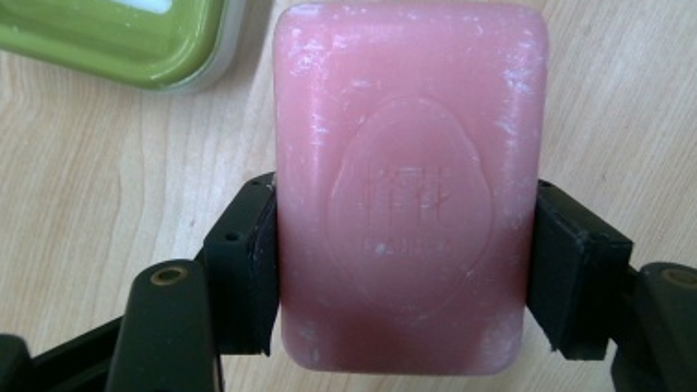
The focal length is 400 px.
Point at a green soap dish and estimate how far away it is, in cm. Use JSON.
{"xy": [137, 28], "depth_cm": 14.8}
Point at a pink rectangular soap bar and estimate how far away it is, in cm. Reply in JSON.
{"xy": [411, 78], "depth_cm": 6.7}
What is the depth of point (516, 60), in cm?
6.6
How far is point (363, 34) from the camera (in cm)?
6.6
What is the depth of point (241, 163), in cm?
16.8
